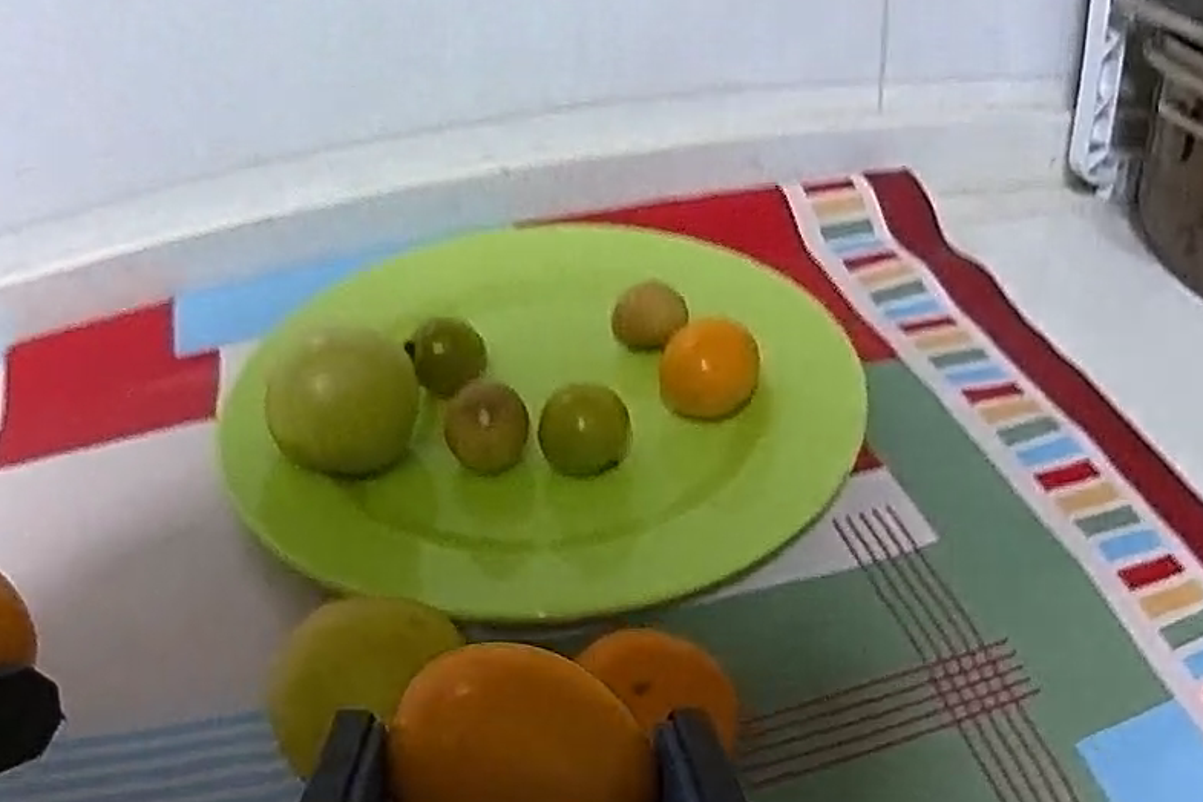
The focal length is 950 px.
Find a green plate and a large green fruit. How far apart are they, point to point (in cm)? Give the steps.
Green plate: pixel (753, 500), depth ≈ 27.0 cm
Large green fruit: pixel (342, 401), depth ≈ 28.6 cm
Offset in the image plane ≈ 12.6 cm
Depth offset = 28.6 - 27.0 = 1.6 cm
Total distance = √(offset in the image plane² + depth offset²) = √(12.6² + 1.6²) = 12.7 cm
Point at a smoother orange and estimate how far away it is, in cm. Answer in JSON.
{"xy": [523, 764], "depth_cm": 10.7}
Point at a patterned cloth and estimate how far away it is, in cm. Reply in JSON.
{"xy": [1044, 654], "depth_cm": 23.1}
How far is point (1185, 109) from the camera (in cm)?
33.3
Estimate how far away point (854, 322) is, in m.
0.362
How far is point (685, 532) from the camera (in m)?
0.265
